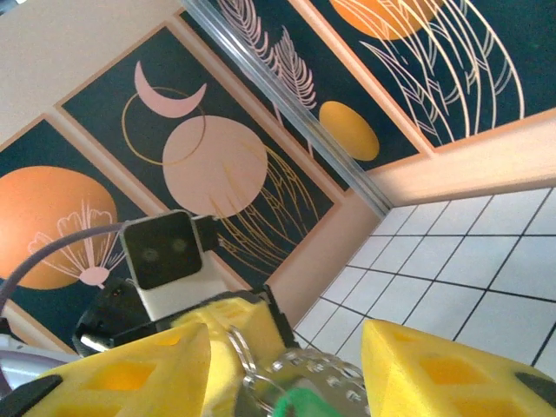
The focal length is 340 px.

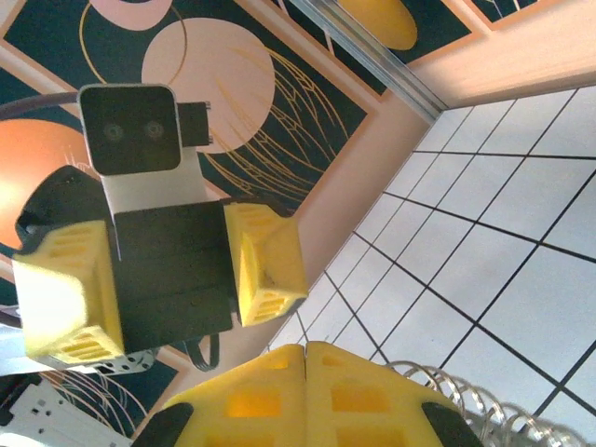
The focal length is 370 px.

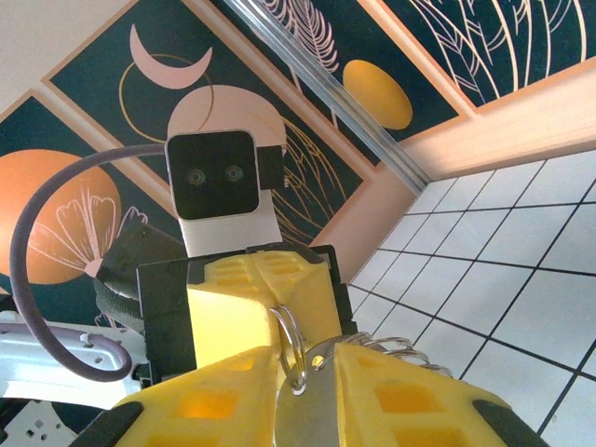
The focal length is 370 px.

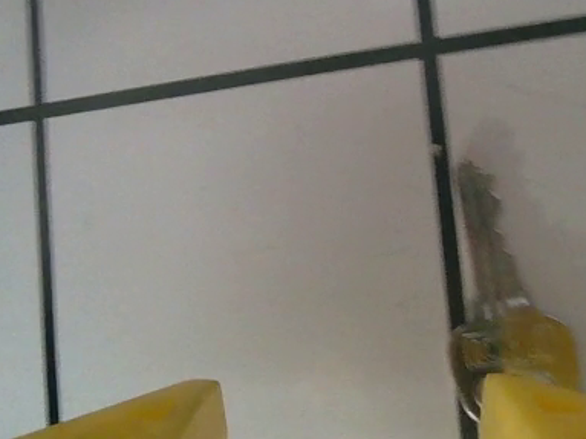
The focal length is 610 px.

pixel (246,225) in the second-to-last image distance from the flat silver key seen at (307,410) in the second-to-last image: 4.0 in
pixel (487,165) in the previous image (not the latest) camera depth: 27.2 in
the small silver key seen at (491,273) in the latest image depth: 4.8 in
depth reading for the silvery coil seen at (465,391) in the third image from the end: 13.1 in
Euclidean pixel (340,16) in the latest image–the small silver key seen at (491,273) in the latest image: 2.6 in
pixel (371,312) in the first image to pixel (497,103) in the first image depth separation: 4.7 in
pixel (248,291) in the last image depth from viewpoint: 5.5 in
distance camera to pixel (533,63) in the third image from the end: 19.1 in
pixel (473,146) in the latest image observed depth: 4.9 in
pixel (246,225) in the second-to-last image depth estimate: 7.4 in
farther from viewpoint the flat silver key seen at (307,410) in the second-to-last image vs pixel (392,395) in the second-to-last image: The flat silver key seen at (307,410) in the second-to-last image
